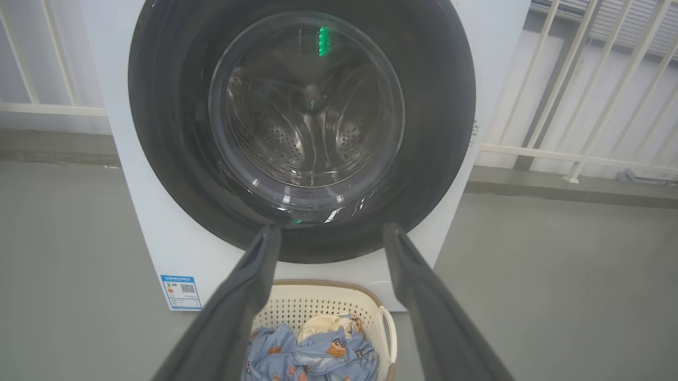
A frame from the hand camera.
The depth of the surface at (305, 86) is 40.8 cm.
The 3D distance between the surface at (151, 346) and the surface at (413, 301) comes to 67.2 cm.
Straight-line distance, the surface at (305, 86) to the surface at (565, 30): 128.7 cm.
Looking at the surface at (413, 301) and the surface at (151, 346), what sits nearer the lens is the surface at (413, 301).
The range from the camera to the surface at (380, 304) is 51.2 cm.
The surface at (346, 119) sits 43.6 cm from the camera.
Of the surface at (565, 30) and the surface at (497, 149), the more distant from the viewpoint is the surface at (497, 149).
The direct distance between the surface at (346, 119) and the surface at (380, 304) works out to 35.8 cm.
